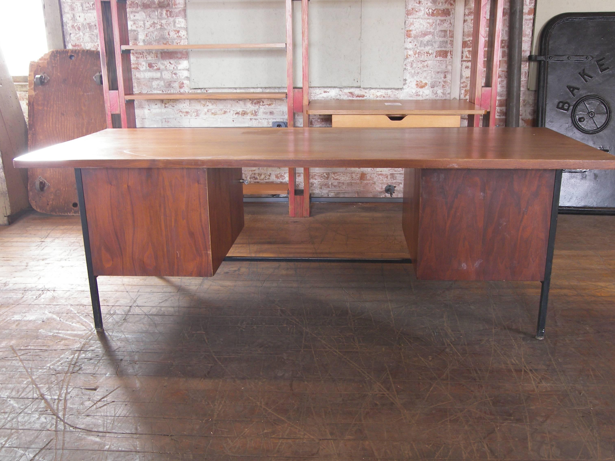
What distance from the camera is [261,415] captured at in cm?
178

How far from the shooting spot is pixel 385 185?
4521 mm

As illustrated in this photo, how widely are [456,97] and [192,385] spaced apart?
3.22 meters

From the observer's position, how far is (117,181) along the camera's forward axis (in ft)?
6.98

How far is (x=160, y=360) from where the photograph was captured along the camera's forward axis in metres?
2.13

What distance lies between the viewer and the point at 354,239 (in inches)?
140

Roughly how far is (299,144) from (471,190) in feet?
2.48

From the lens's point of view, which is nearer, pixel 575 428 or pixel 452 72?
pixel 575 428

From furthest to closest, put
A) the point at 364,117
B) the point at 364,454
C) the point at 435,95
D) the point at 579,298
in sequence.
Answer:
the point at 435,95, the point at 364,117, the point at 579,298, the point at 364,454

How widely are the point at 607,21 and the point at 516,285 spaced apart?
2477 mm

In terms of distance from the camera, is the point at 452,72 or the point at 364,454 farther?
the point at 452,72

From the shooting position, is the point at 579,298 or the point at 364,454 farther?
the point at 579,298

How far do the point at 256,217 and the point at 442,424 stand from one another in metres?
2.67

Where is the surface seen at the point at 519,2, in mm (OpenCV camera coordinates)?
(1564, -1678, 3935)

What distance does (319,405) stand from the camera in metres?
1.83

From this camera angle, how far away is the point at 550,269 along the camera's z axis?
2163mm

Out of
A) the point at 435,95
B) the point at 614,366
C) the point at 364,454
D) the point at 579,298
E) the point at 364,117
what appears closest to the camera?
the point at 364,454

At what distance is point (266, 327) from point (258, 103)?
98.2 inches

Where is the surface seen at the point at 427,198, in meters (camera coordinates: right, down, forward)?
(0.47, -0.13, 2.09)

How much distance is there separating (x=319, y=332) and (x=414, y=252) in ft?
1.76

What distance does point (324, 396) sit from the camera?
187 centimetres

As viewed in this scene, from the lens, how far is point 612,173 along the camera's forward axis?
13.3 ft

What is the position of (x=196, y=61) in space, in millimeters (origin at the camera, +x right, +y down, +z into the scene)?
(-890, -1352, 4290)
